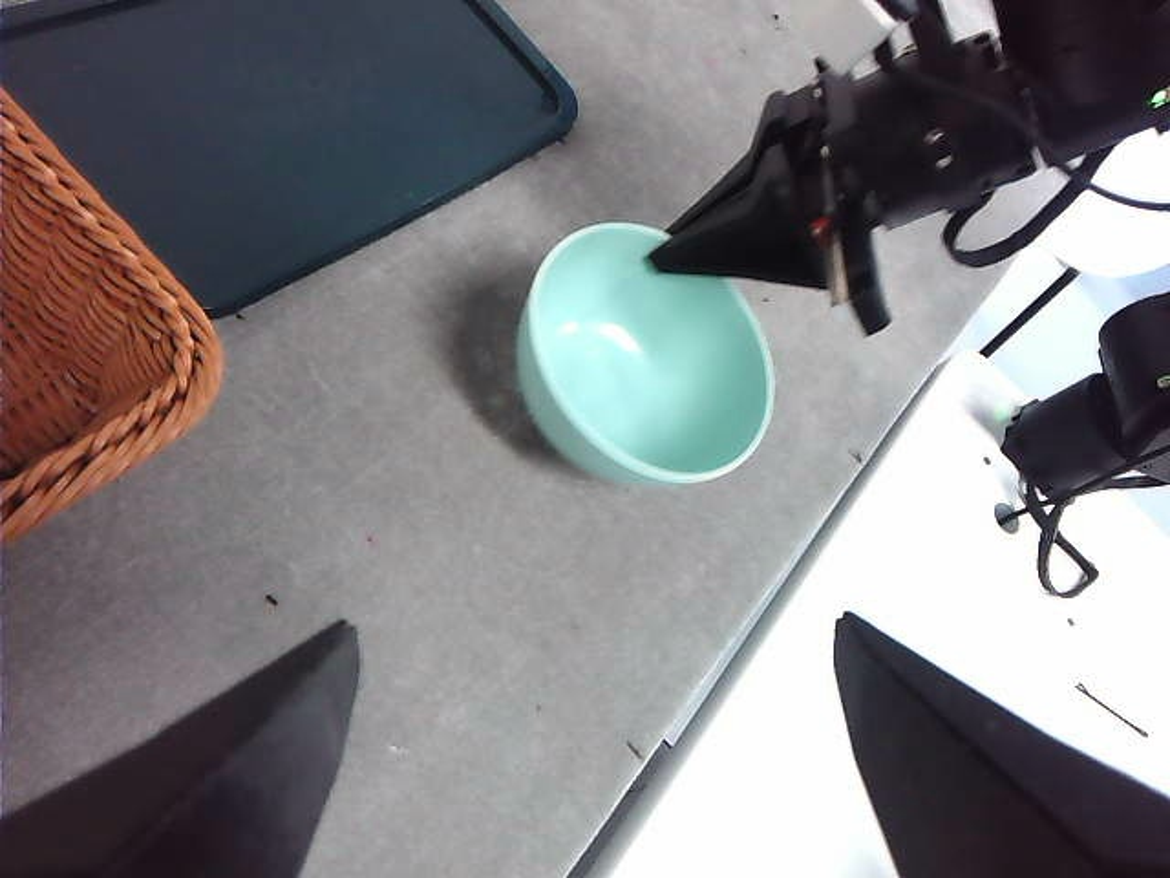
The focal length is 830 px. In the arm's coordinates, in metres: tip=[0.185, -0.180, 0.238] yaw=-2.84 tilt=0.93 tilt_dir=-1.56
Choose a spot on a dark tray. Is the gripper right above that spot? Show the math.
Dark tray: pixel (276, 128)
Going straight down, the gripper lands at: (381, 806)
Error right in the image ≈ -0.087 m
Error up in the image ≈ 0.285 m
Image right, in the arm's axes = (cos(yaw), sin(yaw)) = (cos(-2.84), sin(-2.84)) = (-0.955, -0.297)
Image up, in the arm's axes = (-sin(yaw), cos(yaw)) = (0.297, -0.955)
Move = error right × image right + error up × image up = -0.087 × (-0.955, -0.297) + 0.285 × (0.297, -0.955) = (0.168, -0.246) m
New position = tip + move = (0.185, -0.180) + (0.168, -0.246) = (0.353, -0.426) m
Length of the move = √(0.168² + (-0.246)²) = 0.298 m
Lined up (within 0.02 m)? 0.298 ≥ 0.02, so no
